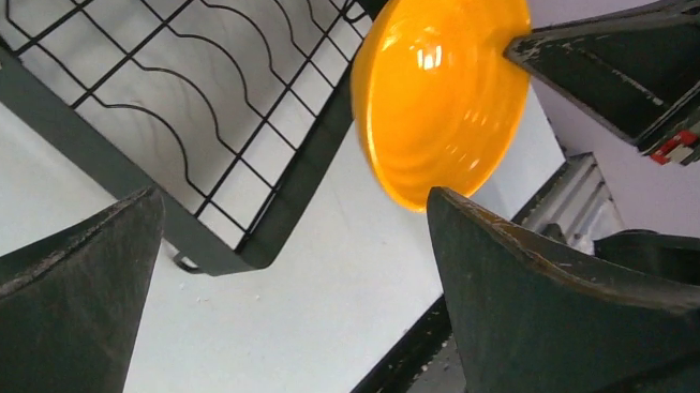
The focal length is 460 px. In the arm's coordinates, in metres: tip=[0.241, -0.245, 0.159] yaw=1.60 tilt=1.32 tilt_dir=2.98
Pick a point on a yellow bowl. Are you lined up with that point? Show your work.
Yellow bowl: at (437, 87)
Going straight down, the gripper lands at: (136, 251)
Error right in the image ≈ 0.105 m
Error up in the image ≈ 0.078 m
Image right, in the arm's axes = (cos(yaw), sin(yaw)) = (cos(1.60), sin(1.60)) = (-0.029, 1.000)
Image up, in the arm's axes = (-sin(yaw), cos(yaw)) = (-1.000, -0.029)
Move = error right · image right + error up · image up = 0.105 · (-0.029, 1.000) + 0.078 · (-1.000, -0.029) = (-0.081, 0.103) m
Goal = tip + move = (0.241, -0.245) + (-0.081, 0.103) = (0.160, -0.142) m
Distance to move = √((-0.081)² + 0.103²) = 0.131 m
Lined up (within 0.02 m)? 0.131 ≥ 0.02, so no
